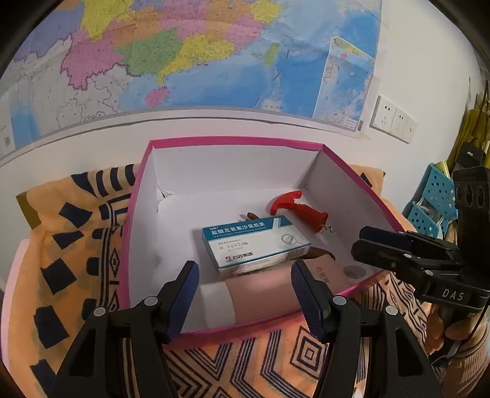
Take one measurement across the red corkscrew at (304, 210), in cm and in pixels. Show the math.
Actual span ≈ 9.4 cm
Endpoints: (274, 198), (327, 220)
Span in the image = sqrt((327 - 274)^2 + (220 - 198)^2) = 57 px
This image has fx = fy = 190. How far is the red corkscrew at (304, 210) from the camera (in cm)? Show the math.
Distance = focal length * actual span / span in the image = 190 * 9.4 / 57 = 31.3 cm
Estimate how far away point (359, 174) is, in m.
0.40
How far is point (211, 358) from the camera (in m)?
0.15
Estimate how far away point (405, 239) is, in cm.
13.9
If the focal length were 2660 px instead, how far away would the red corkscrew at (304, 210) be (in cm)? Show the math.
Distance = focal length * actual span / span in the image = 2660 * 9.4 / 57 = 438.7 cm
